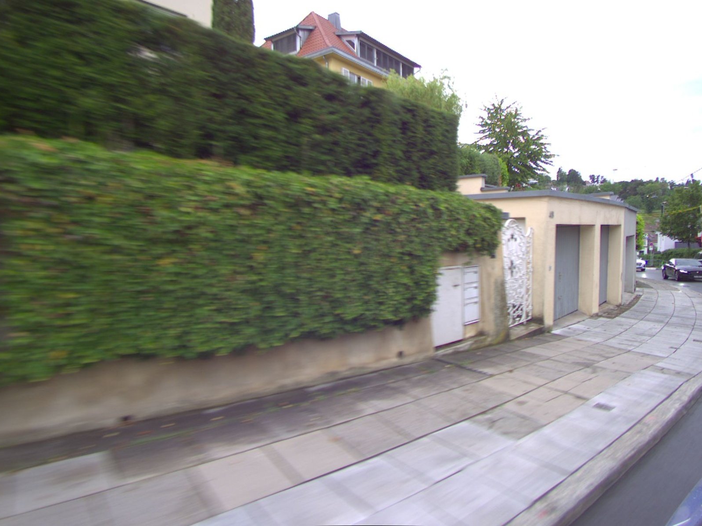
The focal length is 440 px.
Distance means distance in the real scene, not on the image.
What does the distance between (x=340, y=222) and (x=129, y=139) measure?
6.72 ft

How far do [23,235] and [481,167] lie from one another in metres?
17.3

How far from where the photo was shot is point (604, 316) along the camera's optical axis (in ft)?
32.7

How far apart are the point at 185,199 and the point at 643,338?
26.7ft

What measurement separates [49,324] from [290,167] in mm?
2840

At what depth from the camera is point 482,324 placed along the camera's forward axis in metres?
6.56

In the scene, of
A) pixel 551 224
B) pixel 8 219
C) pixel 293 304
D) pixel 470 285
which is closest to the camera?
pixel 8 219

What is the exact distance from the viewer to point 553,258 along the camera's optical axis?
804 cm

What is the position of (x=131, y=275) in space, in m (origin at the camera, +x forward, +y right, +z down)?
(3.30, -1.61, 0.09)

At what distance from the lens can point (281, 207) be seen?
13.0 feet

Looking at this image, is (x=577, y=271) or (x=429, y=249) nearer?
(x=429, y=249)

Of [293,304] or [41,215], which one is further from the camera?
[293,304]

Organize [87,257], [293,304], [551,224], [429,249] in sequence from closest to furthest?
[87,257], [293,304], [429,249], [551,224]

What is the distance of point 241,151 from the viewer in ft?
14.9

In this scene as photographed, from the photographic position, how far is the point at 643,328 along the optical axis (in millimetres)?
8651

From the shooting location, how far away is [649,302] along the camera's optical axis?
1326cm

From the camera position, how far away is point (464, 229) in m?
5.84

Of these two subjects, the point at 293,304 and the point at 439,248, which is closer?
the point at 293,304

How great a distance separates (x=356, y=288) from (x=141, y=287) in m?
2.04

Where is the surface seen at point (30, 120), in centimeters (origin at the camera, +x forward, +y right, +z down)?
(357, -254, -109)

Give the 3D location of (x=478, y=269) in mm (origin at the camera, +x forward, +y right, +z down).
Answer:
(6478, 1925, 97)

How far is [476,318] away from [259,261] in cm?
375

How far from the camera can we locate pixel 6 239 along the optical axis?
2.91 meters
